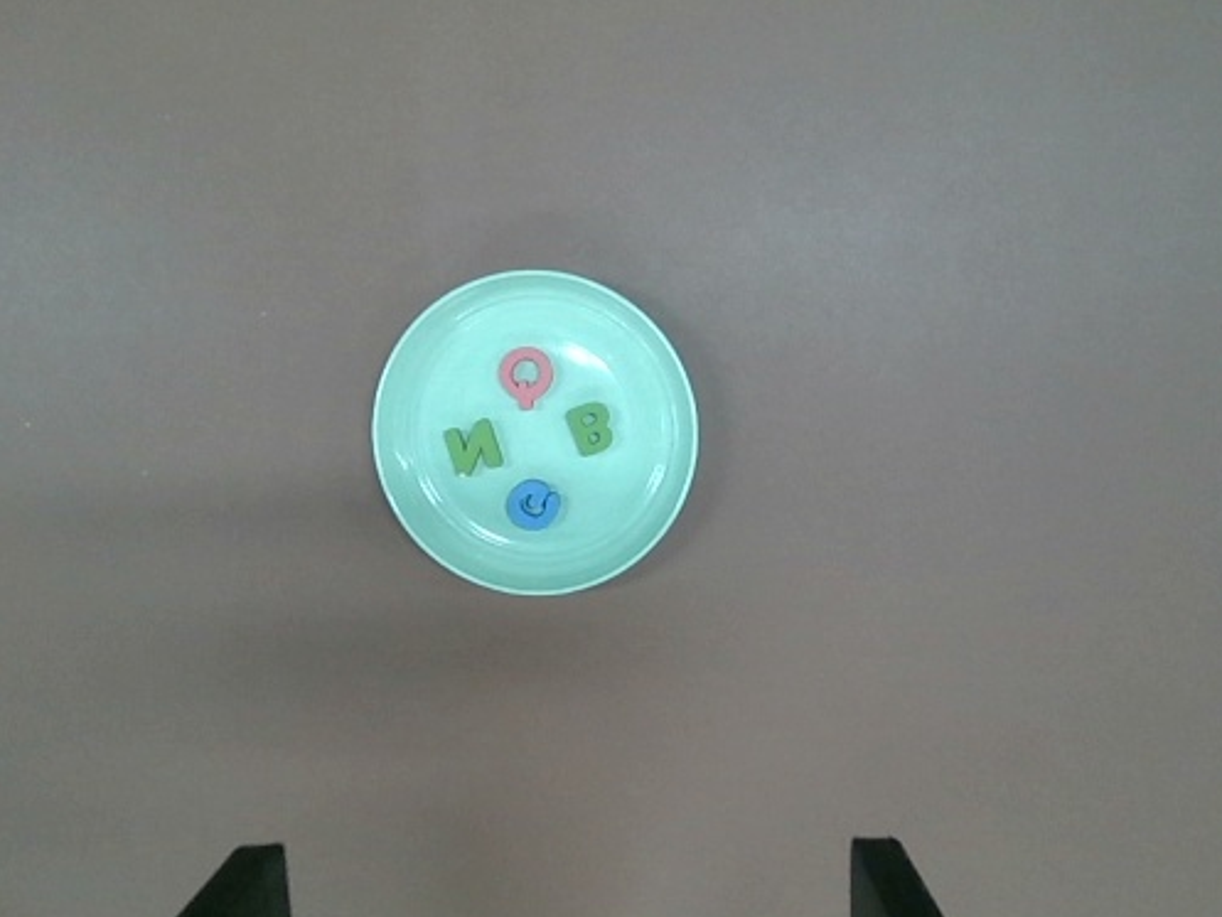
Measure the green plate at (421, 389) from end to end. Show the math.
Actual size ≈ 19.9 cm
Endpoints: (372, 433), (699, 433)
Size in the image = 699 - 372 = 327 px
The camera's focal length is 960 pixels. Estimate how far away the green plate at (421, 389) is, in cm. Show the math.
Distance = focal length · actual size / size in the image = 960 · 19.9 / 327 = 58.4 cm
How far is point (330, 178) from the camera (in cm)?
58.1
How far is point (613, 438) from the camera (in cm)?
59.7
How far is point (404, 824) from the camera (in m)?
0.649
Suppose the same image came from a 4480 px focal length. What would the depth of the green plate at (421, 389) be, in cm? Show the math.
Distance = focal length · actual size / size in the image = 4480 · 19.9 / 327 = 272.6 cm
